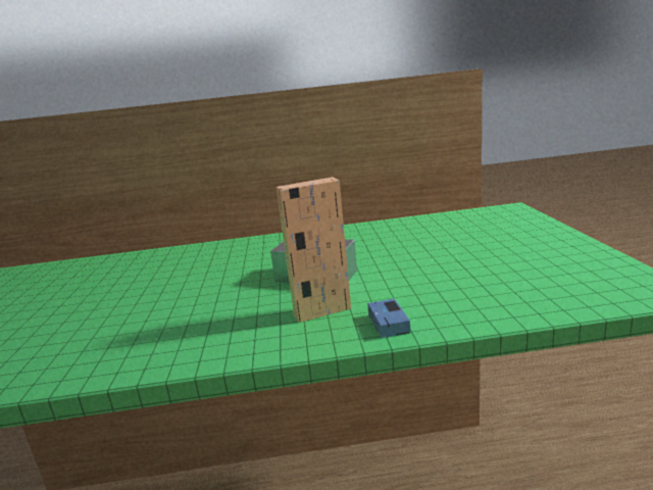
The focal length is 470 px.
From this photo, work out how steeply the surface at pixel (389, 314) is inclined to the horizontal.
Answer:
0°
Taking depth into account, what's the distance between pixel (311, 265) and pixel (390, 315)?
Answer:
12.0 cm
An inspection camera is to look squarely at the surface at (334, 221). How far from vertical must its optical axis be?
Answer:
90°
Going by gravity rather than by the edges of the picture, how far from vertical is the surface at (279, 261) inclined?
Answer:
0°
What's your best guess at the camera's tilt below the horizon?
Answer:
19°
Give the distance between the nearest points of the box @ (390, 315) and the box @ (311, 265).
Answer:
3.1 cm
